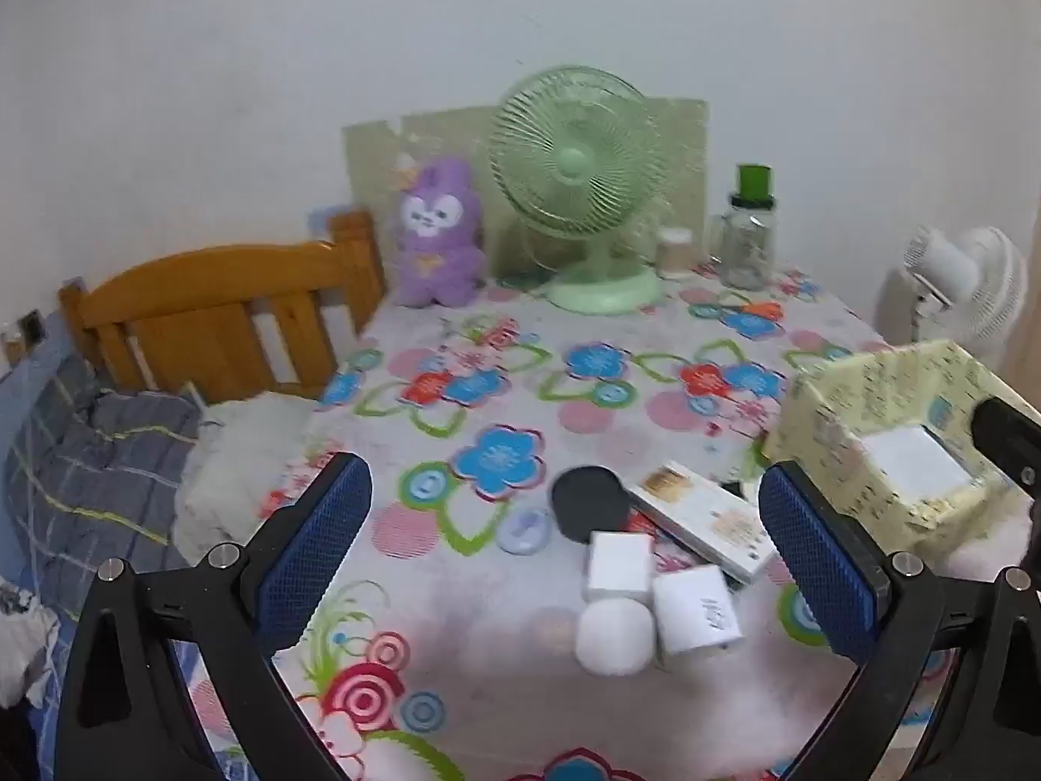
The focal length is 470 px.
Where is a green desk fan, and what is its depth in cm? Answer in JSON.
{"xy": [576, 160], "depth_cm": 50.2}
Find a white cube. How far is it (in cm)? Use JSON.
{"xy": [622, 558], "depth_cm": 26.7}
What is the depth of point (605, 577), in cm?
25.6
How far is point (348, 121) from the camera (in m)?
0.653
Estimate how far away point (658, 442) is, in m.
0.400
